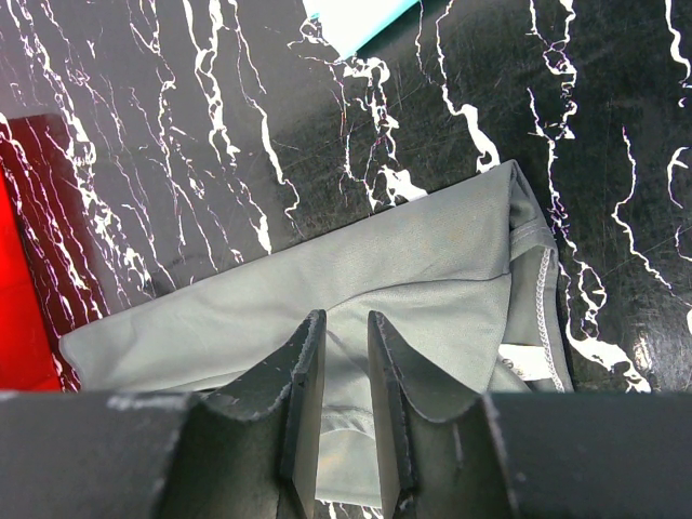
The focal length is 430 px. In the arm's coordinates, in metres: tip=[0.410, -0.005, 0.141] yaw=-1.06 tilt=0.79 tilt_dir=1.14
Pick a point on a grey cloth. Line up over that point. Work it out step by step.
Grey cloth: pixel (457, 264)
Going straight down, the gripper lands at: (449, 252)
Error right in the picture ≈ 0.006 m
Error up in the picture ≈ -0.007 m
Picture right, in the arm's axes = (cos(yaw), sin(yaw)) = (cos(-1.06), sin(-1.06)) = (0.489, -0.872)
Picture up, in the arm's axes = (-sin(yaw), cos(yaw)) = (0.872, 0.489)
Move = error right × picture right + error up × picture up = 0.006 × (0.489, -0.872) + (-0.007) × (0.872, 0.489) = (-0.003, -0.009) m
Target = tip + move = (0.410, -0.005) + (-0.003, -0.009) = (0.407, -0.014) m
Distance to move = √((-0.003)² + (-0.009)²) = 0.009 m
Lined up before moving (within 0.02 m)? 0.009 < 0.02, so yes
